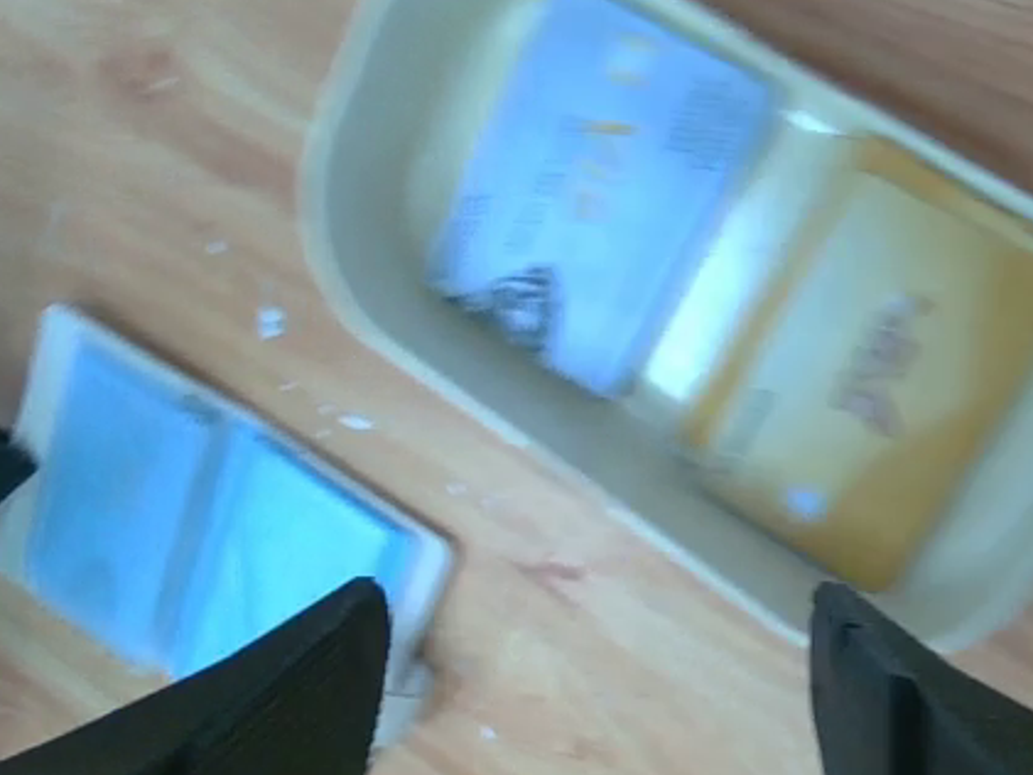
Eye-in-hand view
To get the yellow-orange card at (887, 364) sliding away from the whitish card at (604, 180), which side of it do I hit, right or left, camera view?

Left

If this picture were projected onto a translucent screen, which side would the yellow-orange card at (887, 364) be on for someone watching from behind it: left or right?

Left

